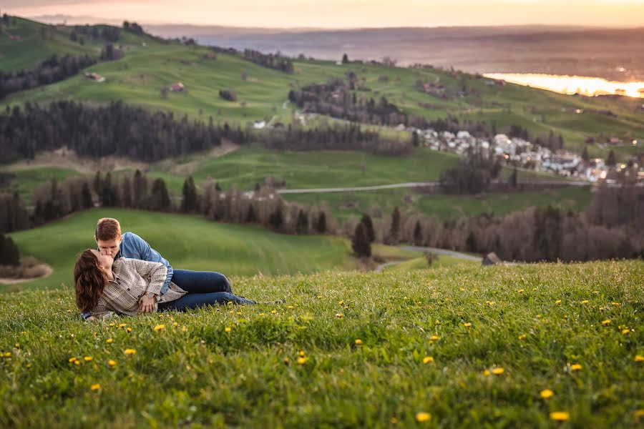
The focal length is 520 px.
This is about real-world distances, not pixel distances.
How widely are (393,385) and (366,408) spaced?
0.66 meters

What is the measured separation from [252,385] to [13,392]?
3013 mm

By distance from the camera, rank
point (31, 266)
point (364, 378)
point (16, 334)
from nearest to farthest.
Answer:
point (364, 378), point (16, 334), point (31, 266)

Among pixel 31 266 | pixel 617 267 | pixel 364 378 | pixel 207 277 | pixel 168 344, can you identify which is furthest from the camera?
pixel 31 266

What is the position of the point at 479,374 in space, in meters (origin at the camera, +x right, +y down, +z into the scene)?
(1.87, 1.90, 6.15)

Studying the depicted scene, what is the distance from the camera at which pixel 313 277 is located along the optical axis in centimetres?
1855

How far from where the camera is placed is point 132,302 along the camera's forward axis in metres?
10.4

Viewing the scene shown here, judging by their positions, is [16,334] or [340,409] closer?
[340,409]

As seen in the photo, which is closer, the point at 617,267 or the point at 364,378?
the point at 364,378

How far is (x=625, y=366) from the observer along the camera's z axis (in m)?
6.12

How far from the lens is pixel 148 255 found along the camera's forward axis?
11.2m

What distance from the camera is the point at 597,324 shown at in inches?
303

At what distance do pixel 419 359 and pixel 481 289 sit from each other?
18.4ft

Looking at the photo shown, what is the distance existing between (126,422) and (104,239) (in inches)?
209

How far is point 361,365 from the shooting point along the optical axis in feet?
22.5

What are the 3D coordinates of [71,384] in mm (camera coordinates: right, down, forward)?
(-3234, 2198, 6676)

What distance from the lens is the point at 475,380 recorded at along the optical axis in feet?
19.7

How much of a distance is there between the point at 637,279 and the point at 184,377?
1012 cm

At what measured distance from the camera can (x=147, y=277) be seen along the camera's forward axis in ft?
35.1

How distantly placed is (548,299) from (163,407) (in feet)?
24.5

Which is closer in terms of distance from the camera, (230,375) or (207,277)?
(230,375)

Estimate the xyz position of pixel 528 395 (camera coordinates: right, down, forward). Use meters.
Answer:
(2.28, 2.00, 5.70)

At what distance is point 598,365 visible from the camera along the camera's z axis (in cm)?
618
